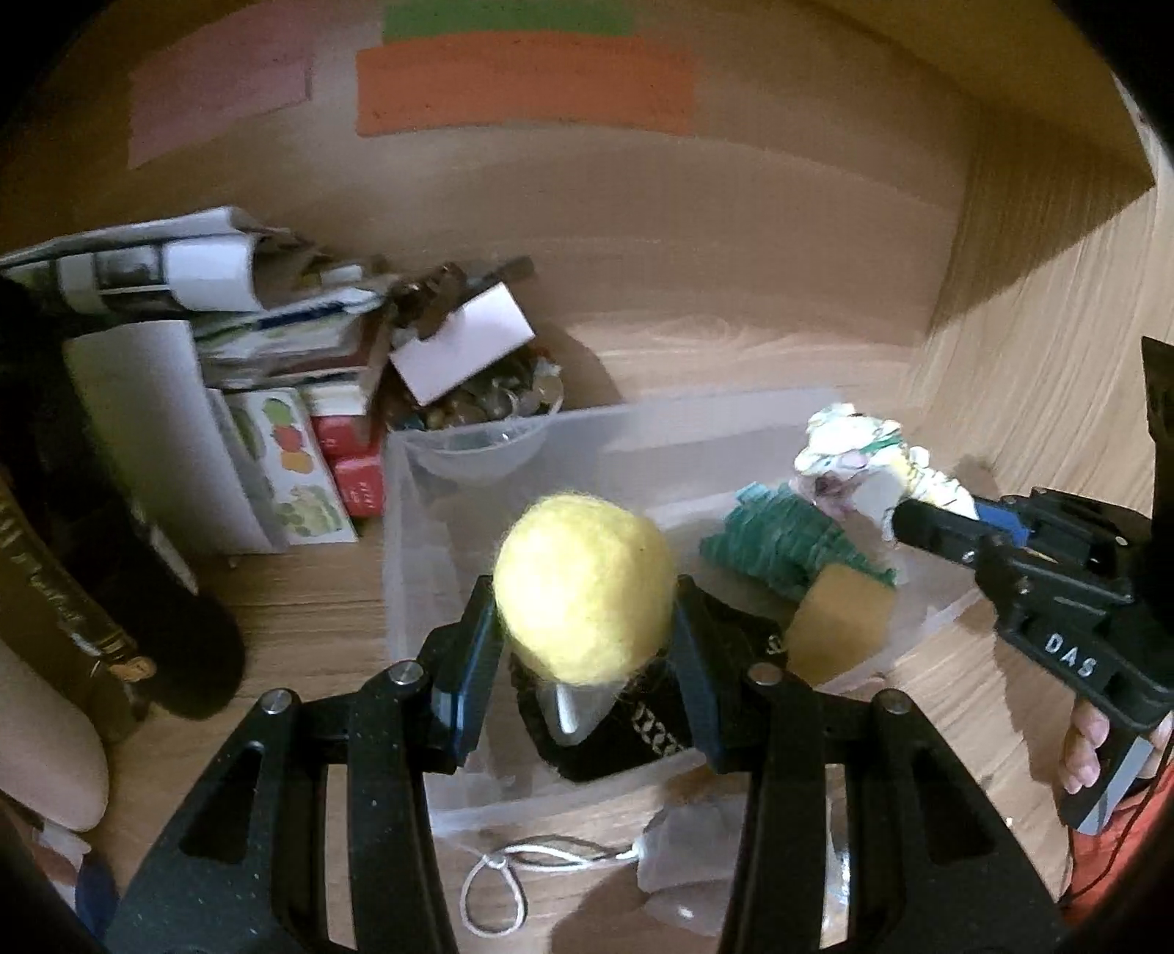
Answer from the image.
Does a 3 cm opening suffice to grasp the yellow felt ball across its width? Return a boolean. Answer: false
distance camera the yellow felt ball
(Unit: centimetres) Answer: The yellow felt ball sits about 9.8 cm away.
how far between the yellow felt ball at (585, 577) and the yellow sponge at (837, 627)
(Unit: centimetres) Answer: Somewhere around 11.0 cm.
